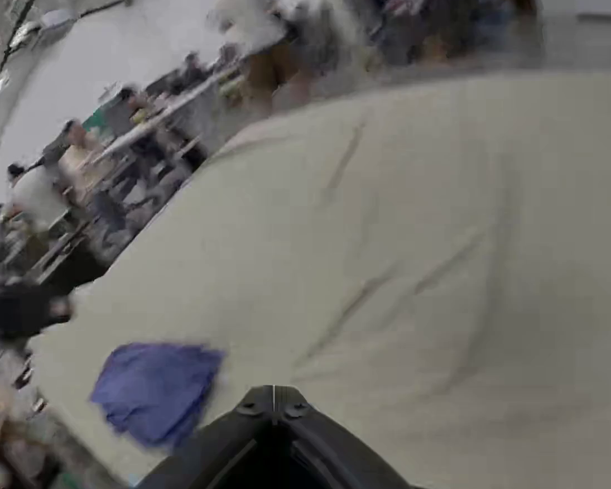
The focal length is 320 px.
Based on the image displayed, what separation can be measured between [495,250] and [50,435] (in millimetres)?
1893

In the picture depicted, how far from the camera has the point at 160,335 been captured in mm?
593

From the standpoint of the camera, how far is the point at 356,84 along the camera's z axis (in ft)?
11.588

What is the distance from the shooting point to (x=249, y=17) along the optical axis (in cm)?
234.4

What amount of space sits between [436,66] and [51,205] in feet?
14.849

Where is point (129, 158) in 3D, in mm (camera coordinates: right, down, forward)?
(-1474, -755, 2359)

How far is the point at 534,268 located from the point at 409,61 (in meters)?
4.067

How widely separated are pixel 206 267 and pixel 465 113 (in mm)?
863

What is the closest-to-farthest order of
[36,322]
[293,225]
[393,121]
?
1. [36,322]
2. [293,225]
3. [393,121]

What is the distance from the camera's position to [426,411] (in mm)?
326

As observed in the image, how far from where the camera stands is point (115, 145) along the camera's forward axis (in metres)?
1.772

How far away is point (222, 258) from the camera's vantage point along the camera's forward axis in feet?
2.357

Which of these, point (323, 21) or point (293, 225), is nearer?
point (293, 225)

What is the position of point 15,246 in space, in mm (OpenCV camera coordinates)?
(-3945, -28, 3110)

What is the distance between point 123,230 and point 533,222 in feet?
9.068

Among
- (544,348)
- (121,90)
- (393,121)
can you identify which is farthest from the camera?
(121,90)

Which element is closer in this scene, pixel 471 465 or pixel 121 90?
pixel 471 465

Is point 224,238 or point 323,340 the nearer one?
point 323,340

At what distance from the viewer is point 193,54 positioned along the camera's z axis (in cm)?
472.0

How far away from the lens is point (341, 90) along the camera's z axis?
3553 mm

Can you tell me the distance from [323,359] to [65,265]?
73.85 inches

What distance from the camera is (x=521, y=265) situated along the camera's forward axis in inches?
16.37

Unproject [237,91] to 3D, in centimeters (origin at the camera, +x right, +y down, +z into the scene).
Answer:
(-113.6, -268.8, 507.4)
